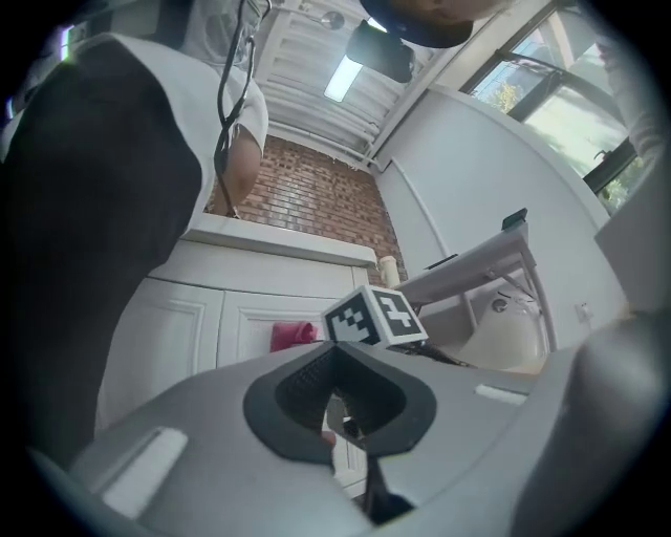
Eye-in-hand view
Question: Point (300, 378) is how far from the camera?
Answer: 6.9 cm

Question: Point (384, 232) and the cloth seen at (291, 335): which is further from the camera?
Answer: point (384, 232)

Question: Could you estimate how far point (448, 190) is from the camera?
Answer: 107.1 cm

Question: distance camera point (211, 230)
Answer: 26.0 cm

